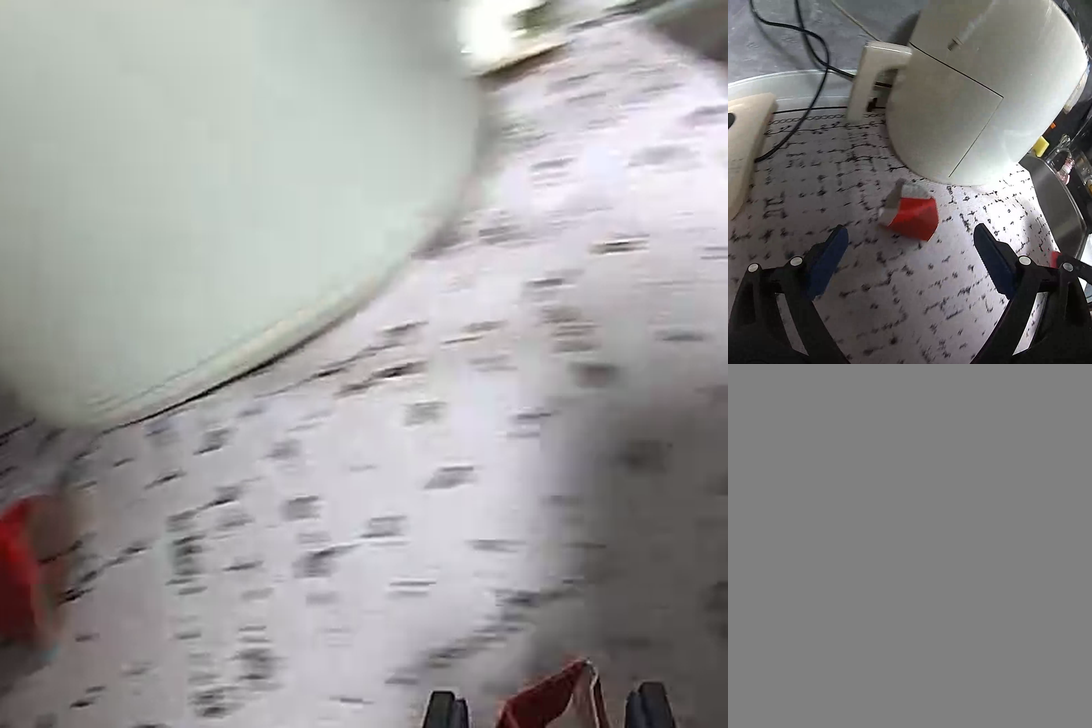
Input: Judging by depth only, is the point at (x=513, y=561) nearer to the viewer than the point at (x=235, y=276)?
[A] Yes [B] No
Output: A
Input: Guess how far the point at (x=42, y=589) is from the lens.
[A] 14.5 centimeters [B] 26.1 centimeters
Output: B
Input: Say whether the point at (x=705, y=485) is located less than 8 centimeters from the camera that shot this.
[A] Yes [B] No
Output: B
Input: camera to the point at (x=685, y=92) distance pls
[A] 73.9 centimeters [B] 41.0 centimeters [C] 22.8 centimeters
Output: C
Input: What's the camera depth reading for the point at (x=22, y=681)?
[A] 17.8 centimeters [B] 25.9 centimeters
Output: B
Input: distance from camera to the point at (x=268, y=206)?
[A] 15.3 centimeters [B] 10.3 centimeters [C] 6.9 centimeters [D] 22.8 centimeters
Output: D
Input: Find the real distance, not the image one, between the point at (x=42, y=589) and the point at (x=22, y=681).
[A] 13.3 centimeters [B] 1.7 centimeters [C] 6.7 centimeters [D] 3.3 centimeters
Output: D
Input: Can you measure the point at (x=235, y=276) to the point at (x=268, y=206)?
[A] 1.3 centimeters [B] 0.4 centimeters [C] 0.7 centimeters [D] 2.4 centimeters
Output: D
